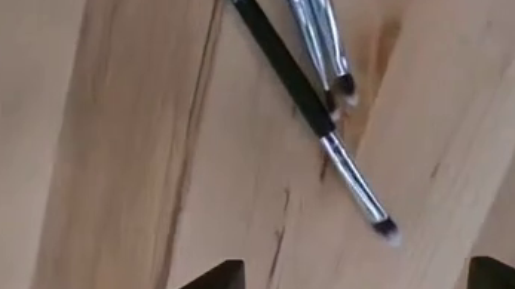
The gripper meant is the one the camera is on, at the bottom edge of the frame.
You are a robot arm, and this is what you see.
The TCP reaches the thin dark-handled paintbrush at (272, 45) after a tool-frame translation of 2.4 cm to the left, 4.8 cm up and 4.6 cm forward.
